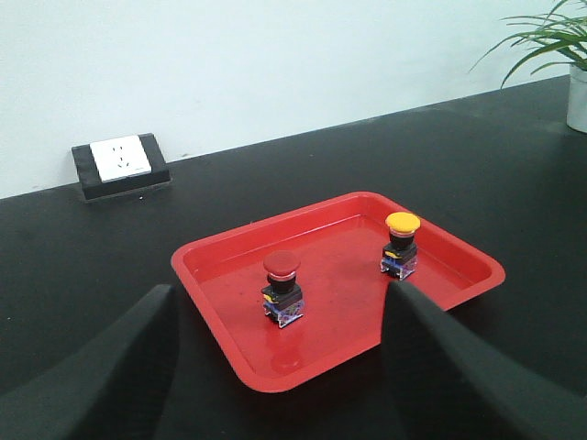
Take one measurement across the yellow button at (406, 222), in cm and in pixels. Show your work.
Actual size ≈ 3.8 cm
Endpoints: (385, 222), (419, 222)
Apparent size = 419 - 385 = 34 px
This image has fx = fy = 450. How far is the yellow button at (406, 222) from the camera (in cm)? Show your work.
Depth = focal length * actual size / apparent size = 450 * 3.8 / 34 = 50.3 cm
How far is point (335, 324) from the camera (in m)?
0.484
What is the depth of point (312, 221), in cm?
65.3
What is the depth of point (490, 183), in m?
0.782
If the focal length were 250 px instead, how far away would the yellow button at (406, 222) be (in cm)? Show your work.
Depth = focal length * actual size / apparent size = 250 * 3.8 / 34 = 27.9 cm
